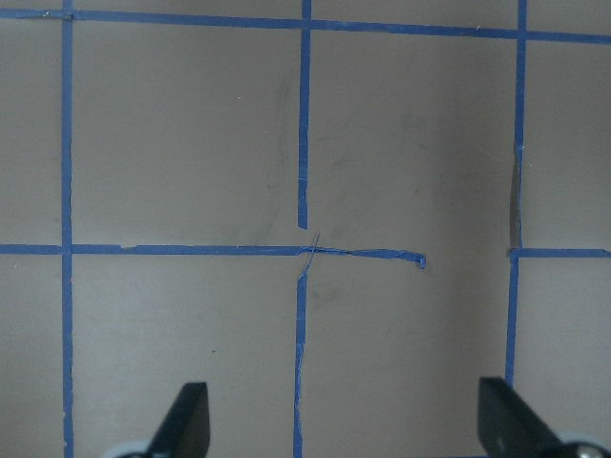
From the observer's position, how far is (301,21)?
46.2 cm

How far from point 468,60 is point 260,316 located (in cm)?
35.6

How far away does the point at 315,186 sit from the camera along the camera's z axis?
0.475m

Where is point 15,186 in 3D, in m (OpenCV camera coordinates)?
(-0.298, -0.045, 0.452)

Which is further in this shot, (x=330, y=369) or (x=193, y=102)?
(x=330, y=369)

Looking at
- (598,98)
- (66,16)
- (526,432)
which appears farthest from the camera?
(598,98)

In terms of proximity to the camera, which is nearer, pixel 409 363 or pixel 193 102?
pixel 193 102

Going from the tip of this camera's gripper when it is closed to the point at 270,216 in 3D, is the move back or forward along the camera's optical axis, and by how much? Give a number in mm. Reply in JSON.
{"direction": "forward", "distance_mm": 313}

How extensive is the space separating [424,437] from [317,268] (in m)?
0.230

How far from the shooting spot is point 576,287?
1.653 feet

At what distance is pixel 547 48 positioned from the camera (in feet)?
1.584

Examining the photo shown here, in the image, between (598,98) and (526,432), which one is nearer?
(526,432)

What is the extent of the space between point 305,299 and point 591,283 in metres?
0.327

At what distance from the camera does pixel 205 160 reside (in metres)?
0.465

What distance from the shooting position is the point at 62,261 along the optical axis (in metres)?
0.460

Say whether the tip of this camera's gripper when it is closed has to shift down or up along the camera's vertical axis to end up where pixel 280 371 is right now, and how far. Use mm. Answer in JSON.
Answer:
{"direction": "down", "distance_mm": 97}

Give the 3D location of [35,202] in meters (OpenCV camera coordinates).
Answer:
(-0.279, -0.029, 0.455)

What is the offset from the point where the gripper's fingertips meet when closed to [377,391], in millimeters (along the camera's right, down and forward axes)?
(67, 122, 335)

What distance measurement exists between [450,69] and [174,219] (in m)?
0.336

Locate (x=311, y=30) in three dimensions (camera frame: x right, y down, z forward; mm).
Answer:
(5, -210, 464)

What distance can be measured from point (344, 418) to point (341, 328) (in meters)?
0.102

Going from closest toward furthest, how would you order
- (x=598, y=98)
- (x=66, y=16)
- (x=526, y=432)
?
(x=526, y=432) < (x=66, y=16) < (x=598, y=98)

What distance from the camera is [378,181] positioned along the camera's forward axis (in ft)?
1.573

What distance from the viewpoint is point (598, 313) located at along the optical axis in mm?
508

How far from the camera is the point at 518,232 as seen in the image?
19.47 inches

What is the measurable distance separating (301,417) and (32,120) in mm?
422

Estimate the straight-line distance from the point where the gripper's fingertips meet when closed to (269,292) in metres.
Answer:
0.323
